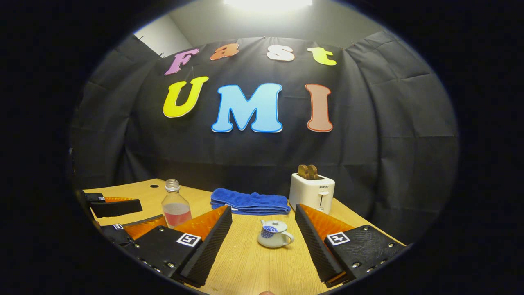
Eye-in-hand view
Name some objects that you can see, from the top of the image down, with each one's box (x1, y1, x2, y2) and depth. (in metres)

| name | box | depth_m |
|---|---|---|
| colorful letter cutout | [163, 76, 209, 118] | 0.607 |
| colorful letter cutout | [212, 83, 282, 133] | 0.612 |
| colorful letter cutout | [305, 84, 333, 132] | 0.619 |
| white toaster | [289, 173, 335, 214] | 0.378 |
| clear plastic bottle | [161, 179, 192, 229] | 0.171 |
| blue towel | [211, 188, 291, 215] | 0.477 |
| small white teapot | [257, 220, 294, 248] | 0.236 |

